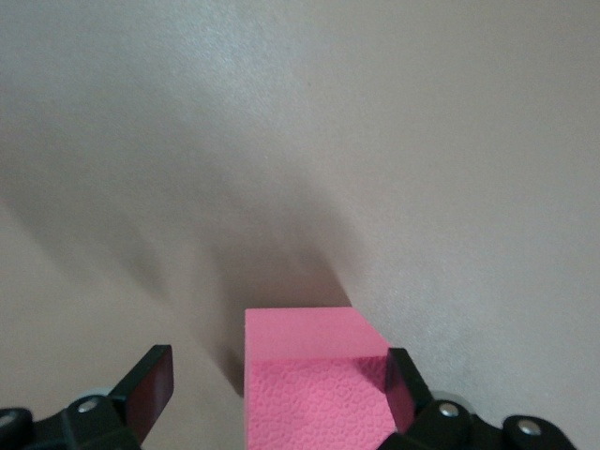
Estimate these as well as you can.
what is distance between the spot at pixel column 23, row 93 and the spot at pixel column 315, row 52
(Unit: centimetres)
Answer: 15.1
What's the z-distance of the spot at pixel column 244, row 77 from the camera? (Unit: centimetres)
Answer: 18.7
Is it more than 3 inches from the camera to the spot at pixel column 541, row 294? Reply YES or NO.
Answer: YES.
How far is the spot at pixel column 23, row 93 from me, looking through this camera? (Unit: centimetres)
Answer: 18.5
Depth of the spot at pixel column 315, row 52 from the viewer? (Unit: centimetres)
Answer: 18.6
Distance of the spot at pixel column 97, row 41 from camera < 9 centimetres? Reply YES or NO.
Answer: NO.
